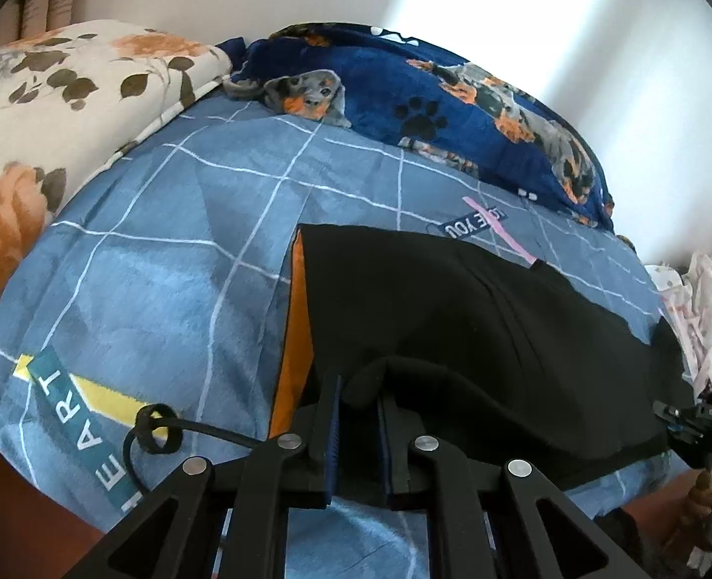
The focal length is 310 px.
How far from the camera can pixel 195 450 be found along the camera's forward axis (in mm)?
131

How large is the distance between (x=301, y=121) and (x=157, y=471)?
43.0 centimetres

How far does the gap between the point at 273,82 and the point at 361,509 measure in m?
0.518

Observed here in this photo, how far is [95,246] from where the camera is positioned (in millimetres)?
180

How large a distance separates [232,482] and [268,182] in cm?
27.8

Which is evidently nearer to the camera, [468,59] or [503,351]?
[503,351]

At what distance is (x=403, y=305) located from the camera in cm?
15.7

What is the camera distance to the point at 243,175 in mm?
282

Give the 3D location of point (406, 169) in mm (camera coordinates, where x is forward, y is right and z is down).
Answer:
(382, 67, -159)

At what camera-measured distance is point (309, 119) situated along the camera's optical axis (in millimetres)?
399

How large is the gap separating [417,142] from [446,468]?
0.445 metres

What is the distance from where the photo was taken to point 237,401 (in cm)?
15.6

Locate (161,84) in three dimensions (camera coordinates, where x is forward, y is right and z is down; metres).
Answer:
(0.281, -0.259, -0.279)

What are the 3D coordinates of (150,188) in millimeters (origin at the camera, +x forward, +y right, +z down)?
(230, -193, -97)

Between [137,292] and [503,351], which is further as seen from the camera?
[137,292]

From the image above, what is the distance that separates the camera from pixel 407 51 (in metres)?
0.393

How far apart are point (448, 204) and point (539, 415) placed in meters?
0.288

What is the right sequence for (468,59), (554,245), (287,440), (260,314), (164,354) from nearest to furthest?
1. (287,440)
2. (164,354)
3. (260,314)
4. (554,245)
5. (468,59)

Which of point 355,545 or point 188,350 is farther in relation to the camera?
point 188,350

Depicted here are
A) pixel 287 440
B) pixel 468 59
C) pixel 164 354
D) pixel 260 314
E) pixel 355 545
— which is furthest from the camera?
pixel 468 59

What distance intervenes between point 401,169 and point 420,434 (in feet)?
1.194

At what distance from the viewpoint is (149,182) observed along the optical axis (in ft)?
0.764

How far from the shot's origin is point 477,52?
0.439m
